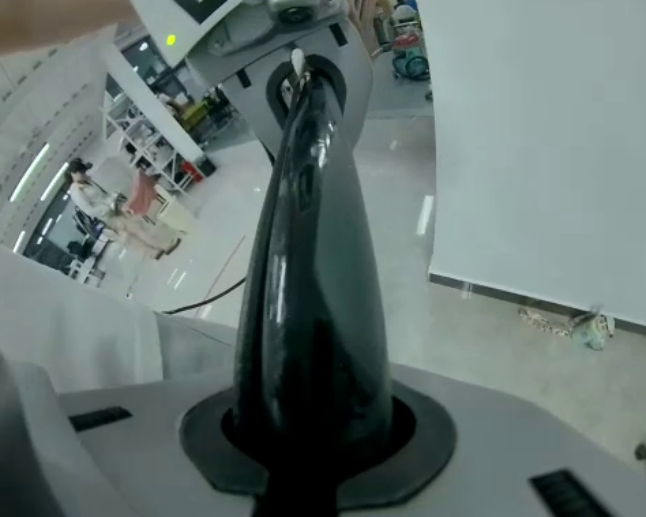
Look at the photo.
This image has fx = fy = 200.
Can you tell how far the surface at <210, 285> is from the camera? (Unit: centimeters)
154.5 cm.
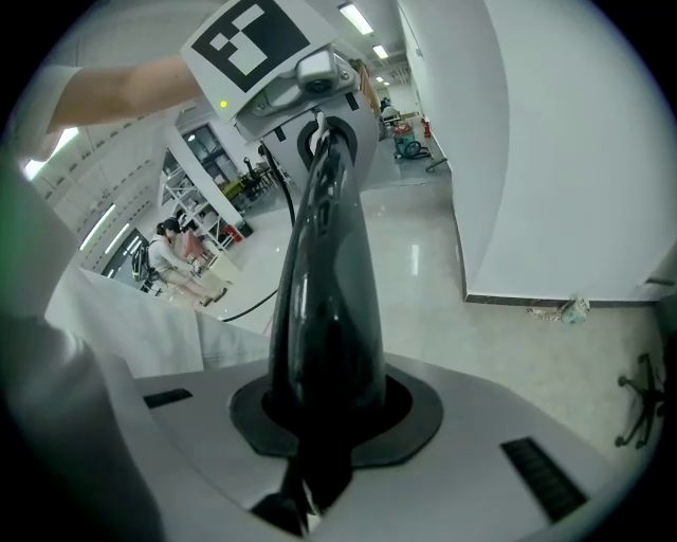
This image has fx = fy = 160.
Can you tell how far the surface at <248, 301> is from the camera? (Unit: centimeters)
162.5 cm.
